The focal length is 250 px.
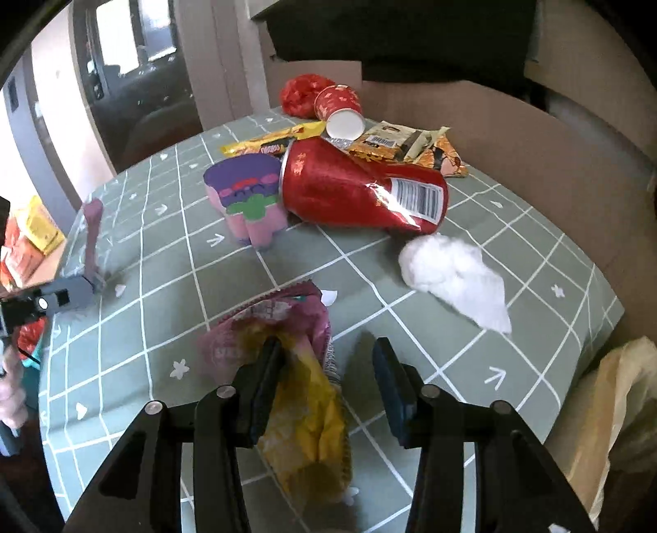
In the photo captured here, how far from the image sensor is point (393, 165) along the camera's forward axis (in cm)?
14.5

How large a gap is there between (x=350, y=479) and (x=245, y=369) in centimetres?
6.6

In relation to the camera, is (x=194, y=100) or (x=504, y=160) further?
(x=194, y=100)

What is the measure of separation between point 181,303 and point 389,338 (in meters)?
0.134

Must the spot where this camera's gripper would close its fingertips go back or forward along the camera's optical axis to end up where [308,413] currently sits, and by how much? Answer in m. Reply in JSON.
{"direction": "back", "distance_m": 0.036}

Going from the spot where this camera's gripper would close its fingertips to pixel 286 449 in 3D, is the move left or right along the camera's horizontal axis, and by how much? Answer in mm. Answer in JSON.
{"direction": "left", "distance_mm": 18}

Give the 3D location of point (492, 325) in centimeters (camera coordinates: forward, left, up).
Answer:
(12.7, -10.0, -2.9)

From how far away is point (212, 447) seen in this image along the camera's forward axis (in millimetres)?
50

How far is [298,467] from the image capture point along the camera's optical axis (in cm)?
8.2

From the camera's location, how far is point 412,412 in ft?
0.222

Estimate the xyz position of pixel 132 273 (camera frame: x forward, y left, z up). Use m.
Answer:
(0.169, 0.167, 0.003)

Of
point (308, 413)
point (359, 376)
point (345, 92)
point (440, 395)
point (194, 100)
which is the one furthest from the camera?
point (194, 100)

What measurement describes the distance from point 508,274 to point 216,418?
19.2 centimetres

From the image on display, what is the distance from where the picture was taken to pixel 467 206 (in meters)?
0.200

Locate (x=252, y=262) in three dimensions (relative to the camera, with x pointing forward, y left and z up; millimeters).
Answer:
(169, 52, 10)

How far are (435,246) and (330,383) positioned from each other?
87 millimetres

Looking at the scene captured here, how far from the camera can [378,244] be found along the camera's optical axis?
17.4 cm

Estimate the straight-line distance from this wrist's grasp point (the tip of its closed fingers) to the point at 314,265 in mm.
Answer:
58

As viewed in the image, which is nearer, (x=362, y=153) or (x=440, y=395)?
(x=440, y=395)

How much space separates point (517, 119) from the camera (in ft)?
0.555

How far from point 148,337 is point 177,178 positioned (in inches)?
8.84

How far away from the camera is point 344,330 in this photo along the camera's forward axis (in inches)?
5.30

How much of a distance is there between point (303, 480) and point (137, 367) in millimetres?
120

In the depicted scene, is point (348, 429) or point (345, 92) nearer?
point (348, 429)

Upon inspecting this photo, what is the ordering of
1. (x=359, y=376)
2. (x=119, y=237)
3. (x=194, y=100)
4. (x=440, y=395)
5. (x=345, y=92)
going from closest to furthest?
(x=440, y=395), (x=359, y=376), (x=119, y=237), (x=345, y=92), (x=194, y=100)

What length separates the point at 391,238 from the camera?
0.579ft

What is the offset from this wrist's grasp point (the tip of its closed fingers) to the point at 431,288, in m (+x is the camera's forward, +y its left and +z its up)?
(0.010, -0.060, 0.030)
